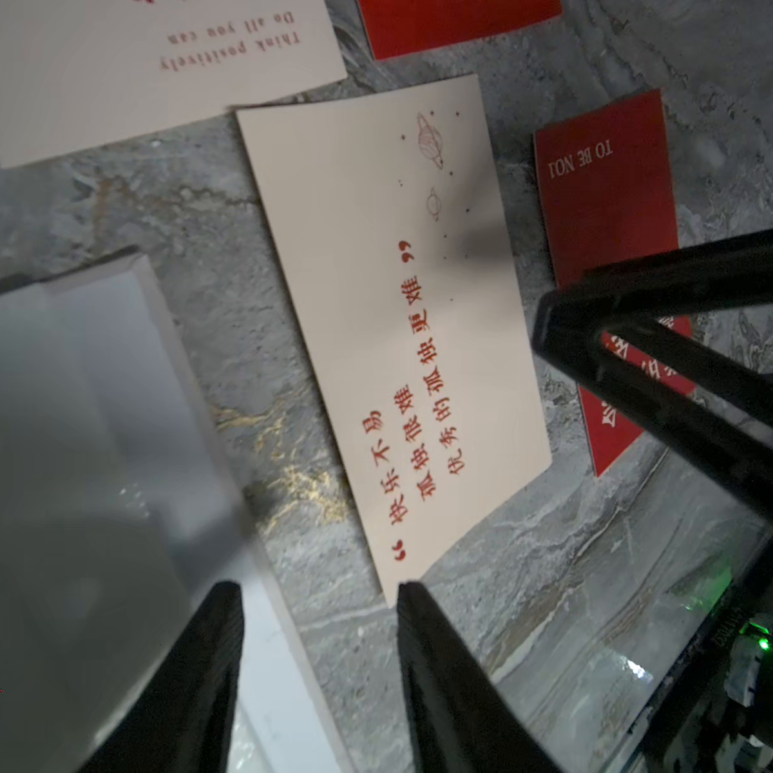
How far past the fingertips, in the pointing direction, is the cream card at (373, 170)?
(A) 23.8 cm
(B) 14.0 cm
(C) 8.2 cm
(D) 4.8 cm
C
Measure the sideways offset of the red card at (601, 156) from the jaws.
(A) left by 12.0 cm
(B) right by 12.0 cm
B
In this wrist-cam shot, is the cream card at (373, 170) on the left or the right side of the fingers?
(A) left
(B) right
B
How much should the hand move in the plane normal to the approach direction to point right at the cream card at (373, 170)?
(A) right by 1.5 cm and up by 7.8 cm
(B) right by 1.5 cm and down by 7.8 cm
A
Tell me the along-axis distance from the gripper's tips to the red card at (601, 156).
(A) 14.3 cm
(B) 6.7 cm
A
